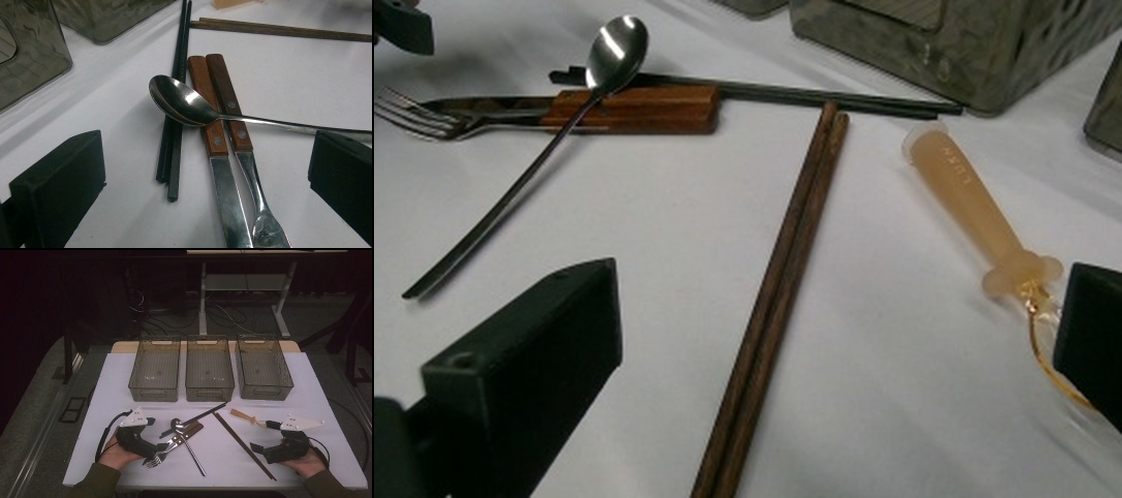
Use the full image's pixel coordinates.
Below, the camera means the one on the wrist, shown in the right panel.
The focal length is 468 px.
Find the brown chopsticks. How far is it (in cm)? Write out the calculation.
Position in the image: (786, 274)
Edges: (757, 298), (792, 310)
Apparent size = √((792 − 757)² + (310 − 298)²) = 37 px
True size ≈ 1.3 cm
Distance = focal length × true size ÷ apparent size = 468 × 1.3 ÷ 37 = 16.4 cm
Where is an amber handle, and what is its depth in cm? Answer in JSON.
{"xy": [969, 203], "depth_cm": 17.1}
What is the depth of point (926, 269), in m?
0.166
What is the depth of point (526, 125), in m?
0.254
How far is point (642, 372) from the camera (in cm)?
15.3
